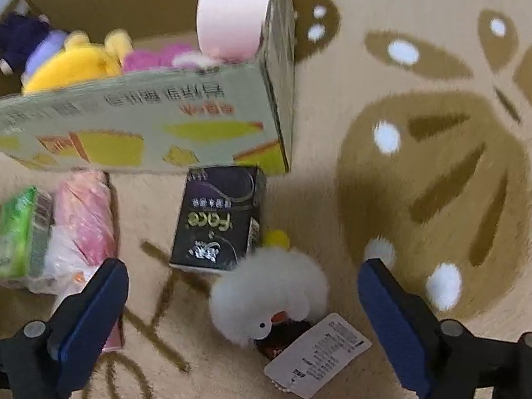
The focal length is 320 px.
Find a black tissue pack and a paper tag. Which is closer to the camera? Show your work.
Black tissue pack: pixel (221, 220), depth ≈ 17.9 cm
Paper tag: pixel (317, 353), depth ≈ 14.8 cm
Depths: 14.8 < 17.9
Closer: paper tag
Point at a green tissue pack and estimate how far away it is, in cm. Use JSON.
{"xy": [17, 232], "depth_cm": 19.7}
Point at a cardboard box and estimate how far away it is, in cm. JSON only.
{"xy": [139, 136], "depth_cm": 17.1}
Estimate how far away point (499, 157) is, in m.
0.17
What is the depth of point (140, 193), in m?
0.23
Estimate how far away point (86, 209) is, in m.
0.21
